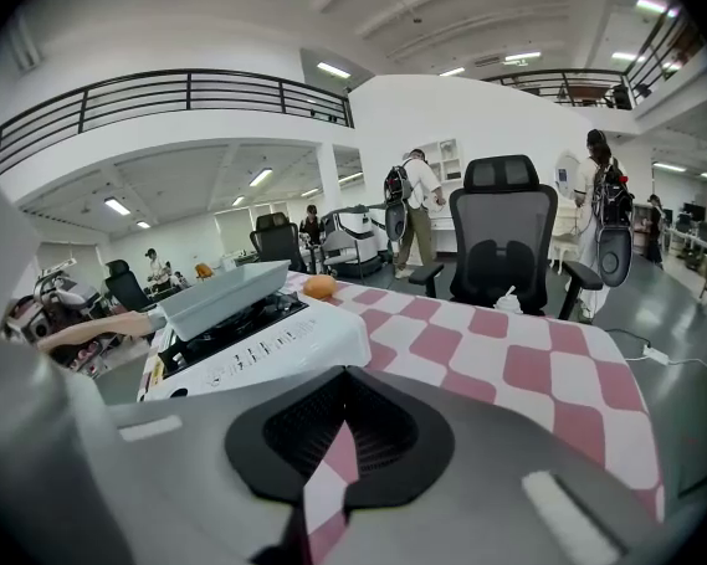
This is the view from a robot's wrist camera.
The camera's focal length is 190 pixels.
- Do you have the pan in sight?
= yes
